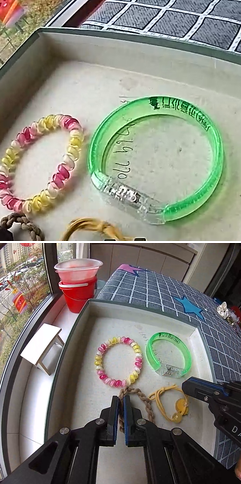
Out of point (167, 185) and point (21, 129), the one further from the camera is point (21, 129).
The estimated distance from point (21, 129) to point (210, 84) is 0.142 m.
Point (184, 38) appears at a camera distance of 0.227 m.
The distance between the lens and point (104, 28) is 0.263 m.
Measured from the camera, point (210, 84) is 0.181 m away.
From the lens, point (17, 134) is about 0.200 m away.
